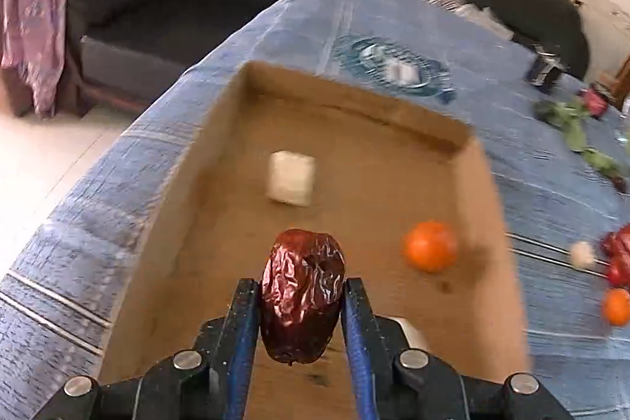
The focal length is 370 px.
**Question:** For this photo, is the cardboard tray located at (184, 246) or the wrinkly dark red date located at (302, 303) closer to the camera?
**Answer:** The wrinkly dark red date.

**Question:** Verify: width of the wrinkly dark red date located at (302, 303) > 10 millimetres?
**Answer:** Yes.

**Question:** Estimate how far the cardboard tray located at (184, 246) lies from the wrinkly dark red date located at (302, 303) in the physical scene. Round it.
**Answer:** About 12 centimetres.

